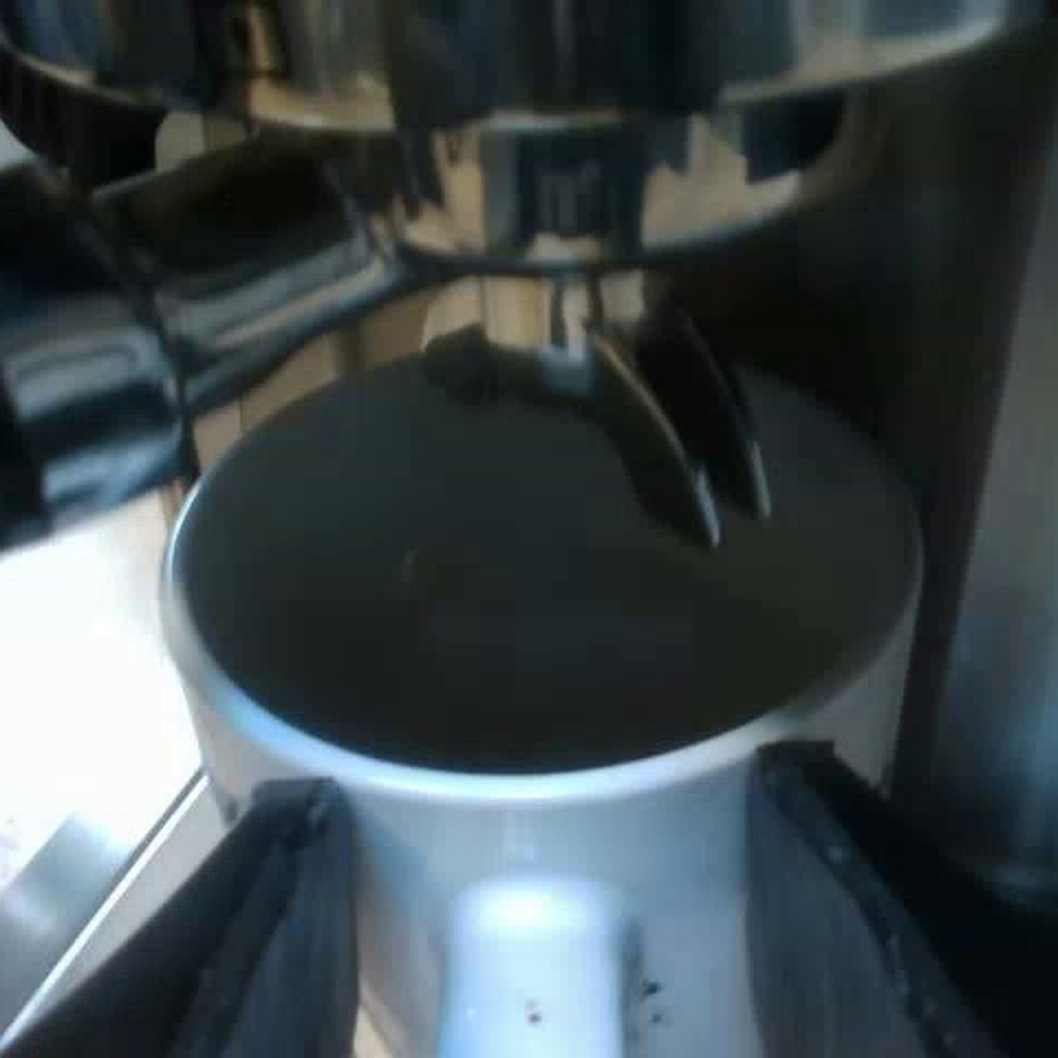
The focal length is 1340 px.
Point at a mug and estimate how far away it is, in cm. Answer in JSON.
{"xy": [567, 836], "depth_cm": 11.3}
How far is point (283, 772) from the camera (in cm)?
12.4
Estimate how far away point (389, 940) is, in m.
0.130
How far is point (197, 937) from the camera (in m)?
0.088
